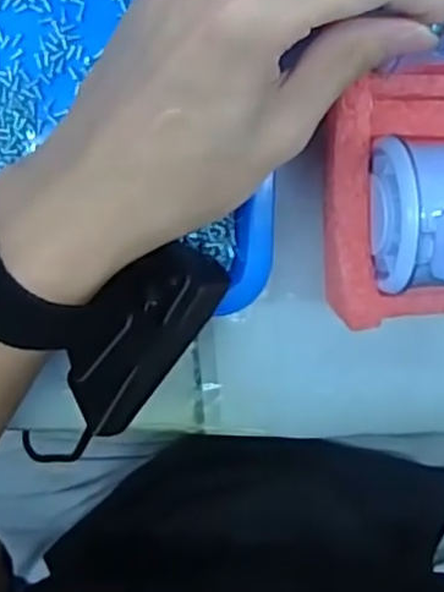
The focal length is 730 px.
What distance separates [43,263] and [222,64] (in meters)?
0.08

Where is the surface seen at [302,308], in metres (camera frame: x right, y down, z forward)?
(0.035, 0.005, 0.321)

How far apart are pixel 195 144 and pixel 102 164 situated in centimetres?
3.0

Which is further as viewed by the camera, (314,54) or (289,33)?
(314,54)

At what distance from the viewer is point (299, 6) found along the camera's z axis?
7.30 inches

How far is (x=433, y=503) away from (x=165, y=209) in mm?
386

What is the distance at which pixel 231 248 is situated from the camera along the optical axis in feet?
0.99

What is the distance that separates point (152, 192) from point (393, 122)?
0.13 meters

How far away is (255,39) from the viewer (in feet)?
0.62

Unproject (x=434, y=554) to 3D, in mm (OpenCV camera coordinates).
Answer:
(138, 165, 506)

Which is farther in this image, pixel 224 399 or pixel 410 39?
pixel 224 399

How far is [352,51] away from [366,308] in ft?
0.32

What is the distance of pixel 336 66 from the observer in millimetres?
222

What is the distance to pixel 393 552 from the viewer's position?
0.50m

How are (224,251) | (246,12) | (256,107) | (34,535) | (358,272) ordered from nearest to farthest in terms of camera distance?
(246,12)
(256,107)
(358,272)
(224,251)
(34,535)

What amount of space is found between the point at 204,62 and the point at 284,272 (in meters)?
0.14

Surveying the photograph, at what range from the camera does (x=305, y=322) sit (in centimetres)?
32.2

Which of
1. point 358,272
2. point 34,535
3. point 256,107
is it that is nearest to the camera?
point 256,107

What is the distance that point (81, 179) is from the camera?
0.715 ft

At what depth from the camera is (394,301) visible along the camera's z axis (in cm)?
27.8

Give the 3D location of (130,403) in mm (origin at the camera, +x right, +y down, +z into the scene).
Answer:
(-33, 37, 271)

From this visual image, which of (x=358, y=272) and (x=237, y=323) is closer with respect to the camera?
(x=358, y=272)

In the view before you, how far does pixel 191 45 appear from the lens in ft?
0.62
